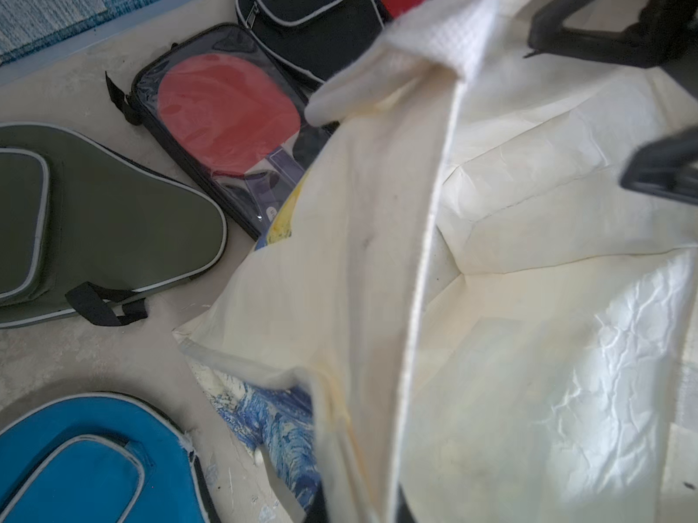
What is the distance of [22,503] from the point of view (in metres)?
0.25

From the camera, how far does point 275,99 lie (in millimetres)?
381

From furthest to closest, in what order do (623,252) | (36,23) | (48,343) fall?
(36,23) → (48,343) → (623,252)

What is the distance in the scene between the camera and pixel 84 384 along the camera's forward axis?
306 millimetres

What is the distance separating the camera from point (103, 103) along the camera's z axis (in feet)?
1.17

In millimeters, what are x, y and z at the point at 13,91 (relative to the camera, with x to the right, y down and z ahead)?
(-379, -181, 340)

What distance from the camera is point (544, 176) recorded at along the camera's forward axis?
0.819ft

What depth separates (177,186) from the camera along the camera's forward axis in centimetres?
33.7

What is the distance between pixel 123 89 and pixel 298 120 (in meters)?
0.21

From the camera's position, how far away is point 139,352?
32.0 centimetres

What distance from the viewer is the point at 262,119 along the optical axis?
1.215ft

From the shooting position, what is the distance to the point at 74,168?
0.32 m

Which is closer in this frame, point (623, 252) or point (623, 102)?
point (623, 102)

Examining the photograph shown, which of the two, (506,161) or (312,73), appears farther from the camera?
(312,73)

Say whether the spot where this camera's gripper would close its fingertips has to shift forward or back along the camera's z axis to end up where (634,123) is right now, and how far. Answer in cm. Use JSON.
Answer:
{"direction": "forward", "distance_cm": 9.3}

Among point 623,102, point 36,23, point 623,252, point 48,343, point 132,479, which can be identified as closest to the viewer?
point 623,102

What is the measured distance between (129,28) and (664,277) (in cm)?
64.2

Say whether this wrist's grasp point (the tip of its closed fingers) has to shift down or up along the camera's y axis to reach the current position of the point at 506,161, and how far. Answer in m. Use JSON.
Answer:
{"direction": "up", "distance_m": 0.134}

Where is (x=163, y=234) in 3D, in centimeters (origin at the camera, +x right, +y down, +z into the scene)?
(-20.2, -2.8, 32.8)

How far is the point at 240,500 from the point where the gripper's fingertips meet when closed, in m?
0.30

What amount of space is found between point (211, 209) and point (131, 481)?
250mm

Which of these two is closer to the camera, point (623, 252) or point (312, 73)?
point (623, 252)

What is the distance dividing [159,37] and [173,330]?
1.170 feet

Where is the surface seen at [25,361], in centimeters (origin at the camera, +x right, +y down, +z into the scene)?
(-31.6, 9.1, 30.0)

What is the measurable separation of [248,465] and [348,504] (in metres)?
0.32

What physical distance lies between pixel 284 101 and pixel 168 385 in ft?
1.12

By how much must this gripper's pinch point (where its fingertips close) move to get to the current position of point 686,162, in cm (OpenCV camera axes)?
(10.1, -7.7, -1.0)
